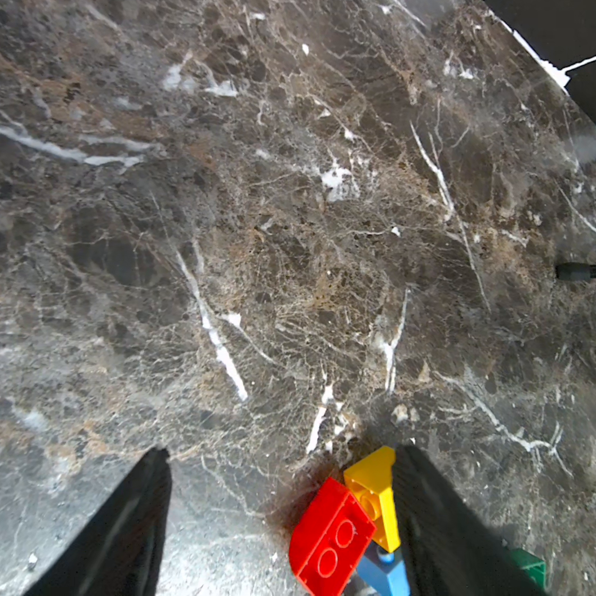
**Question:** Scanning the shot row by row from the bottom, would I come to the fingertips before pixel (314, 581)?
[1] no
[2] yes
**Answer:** [1]

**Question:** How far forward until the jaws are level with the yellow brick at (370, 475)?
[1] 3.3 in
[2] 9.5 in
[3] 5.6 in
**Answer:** [1]

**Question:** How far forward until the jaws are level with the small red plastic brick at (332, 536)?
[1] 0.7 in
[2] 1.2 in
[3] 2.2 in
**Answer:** [3]

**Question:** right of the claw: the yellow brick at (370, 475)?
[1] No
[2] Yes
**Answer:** [2]

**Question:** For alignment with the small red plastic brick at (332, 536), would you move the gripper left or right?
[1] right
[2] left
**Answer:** [1]

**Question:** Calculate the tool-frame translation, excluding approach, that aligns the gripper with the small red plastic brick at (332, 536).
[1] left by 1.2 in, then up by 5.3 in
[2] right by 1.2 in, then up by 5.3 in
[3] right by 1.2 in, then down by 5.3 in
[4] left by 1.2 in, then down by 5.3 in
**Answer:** [3]

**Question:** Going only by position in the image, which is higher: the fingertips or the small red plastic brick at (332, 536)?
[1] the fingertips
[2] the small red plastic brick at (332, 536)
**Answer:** [1]

